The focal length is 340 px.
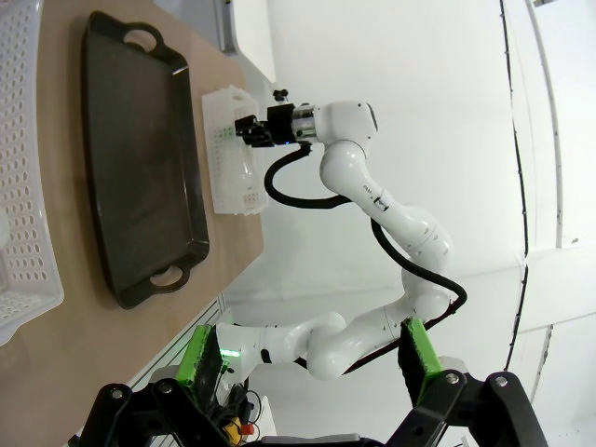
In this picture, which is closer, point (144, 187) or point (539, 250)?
point (144, 187)

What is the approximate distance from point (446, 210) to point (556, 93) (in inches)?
37.85

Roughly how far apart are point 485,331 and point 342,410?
3.312 ft

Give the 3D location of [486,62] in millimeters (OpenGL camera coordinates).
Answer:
(962, 837, -1388)

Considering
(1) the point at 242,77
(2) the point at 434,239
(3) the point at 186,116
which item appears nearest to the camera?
(3) the point at 186,116

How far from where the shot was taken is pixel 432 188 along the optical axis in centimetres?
158.6

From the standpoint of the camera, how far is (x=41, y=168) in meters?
0.278

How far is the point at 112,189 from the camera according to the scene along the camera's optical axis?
39.8 cm

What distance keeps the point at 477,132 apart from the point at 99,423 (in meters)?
1.785

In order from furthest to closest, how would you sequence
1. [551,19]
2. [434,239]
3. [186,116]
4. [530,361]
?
[530,361], [551,19], [434,239], [186,116]

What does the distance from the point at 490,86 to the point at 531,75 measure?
0.946 feet

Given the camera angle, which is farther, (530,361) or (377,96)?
(530,361)

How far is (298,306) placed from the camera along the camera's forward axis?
1.846 m

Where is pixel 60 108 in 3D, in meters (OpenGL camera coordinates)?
(-0.269, 0.136, -0.303)

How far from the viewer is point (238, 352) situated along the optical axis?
36.99 inches

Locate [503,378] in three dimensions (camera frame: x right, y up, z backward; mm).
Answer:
(67, -49, -88)

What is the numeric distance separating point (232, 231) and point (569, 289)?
206.5cm

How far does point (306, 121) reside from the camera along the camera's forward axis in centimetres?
68.7

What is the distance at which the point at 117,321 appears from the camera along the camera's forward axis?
0.388 metres

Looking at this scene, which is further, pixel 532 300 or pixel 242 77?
pixel 532 300

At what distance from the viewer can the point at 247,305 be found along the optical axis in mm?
1873

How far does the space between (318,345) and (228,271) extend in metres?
0.322

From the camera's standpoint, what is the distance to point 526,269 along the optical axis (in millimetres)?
1624
